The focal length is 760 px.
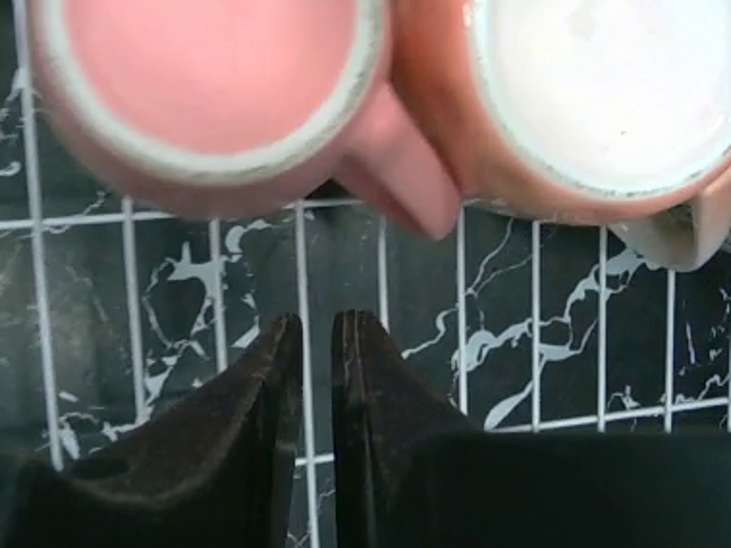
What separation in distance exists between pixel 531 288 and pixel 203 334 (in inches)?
5.08

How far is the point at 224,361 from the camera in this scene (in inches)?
11.10

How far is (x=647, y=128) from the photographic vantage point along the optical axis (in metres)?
0.157

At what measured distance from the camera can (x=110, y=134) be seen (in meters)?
0.122

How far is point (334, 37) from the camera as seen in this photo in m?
0.127

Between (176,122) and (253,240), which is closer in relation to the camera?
(176,122)

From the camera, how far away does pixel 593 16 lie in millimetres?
151

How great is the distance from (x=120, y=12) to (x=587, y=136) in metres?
0.093

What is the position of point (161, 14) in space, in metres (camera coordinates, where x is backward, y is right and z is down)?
(-0.122, -0.033, -0.042)

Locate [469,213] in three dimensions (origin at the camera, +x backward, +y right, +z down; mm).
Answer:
(-295, 40, -24)

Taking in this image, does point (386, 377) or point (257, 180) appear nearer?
point (386, 377)

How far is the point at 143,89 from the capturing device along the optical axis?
0.123m

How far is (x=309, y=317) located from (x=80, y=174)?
0.097 metres

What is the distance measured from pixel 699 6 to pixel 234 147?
0.102 m

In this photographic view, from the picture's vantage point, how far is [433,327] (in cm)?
29.8

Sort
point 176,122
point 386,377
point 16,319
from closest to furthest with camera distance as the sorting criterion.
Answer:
point 386,377 → point 176,122 → point 16,319

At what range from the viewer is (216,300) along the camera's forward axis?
27.8 cm

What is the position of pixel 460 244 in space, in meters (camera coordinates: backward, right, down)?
(-0.293, 0.036, -0.012)

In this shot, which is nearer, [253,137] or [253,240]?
[253,137]

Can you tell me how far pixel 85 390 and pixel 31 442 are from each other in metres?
0.027

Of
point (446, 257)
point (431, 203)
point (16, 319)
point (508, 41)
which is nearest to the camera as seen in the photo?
point (508, 41)

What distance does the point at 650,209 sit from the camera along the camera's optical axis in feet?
0.535

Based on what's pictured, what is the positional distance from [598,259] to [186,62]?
224 millimetres
